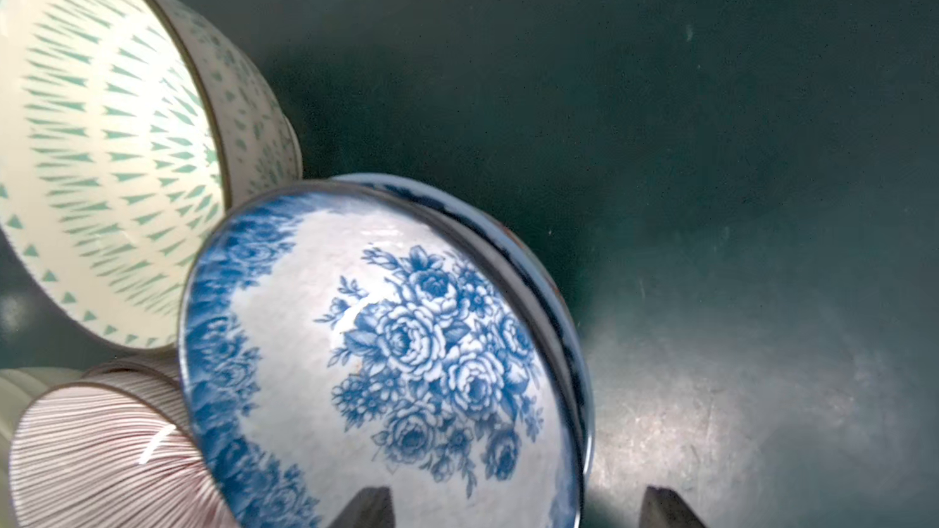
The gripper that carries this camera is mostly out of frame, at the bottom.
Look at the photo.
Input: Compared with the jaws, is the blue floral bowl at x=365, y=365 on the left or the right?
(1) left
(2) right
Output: (1) left
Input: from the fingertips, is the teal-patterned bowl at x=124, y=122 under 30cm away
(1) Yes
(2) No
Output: (1) Yes
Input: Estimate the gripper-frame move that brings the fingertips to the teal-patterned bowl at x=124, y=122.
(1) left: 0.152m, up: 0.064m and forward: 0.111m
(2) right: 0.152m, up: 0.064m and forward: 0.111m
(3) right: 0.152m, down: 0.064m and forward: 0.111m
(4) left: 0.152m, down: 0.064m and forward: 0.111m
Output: (1) left: 0.152m, up: 0.064m and forward: 0.111m
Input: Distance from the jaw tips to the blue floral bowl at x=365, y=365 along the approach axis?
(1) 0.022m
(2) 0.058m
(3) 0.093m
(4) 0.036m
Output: (2) 0.058m
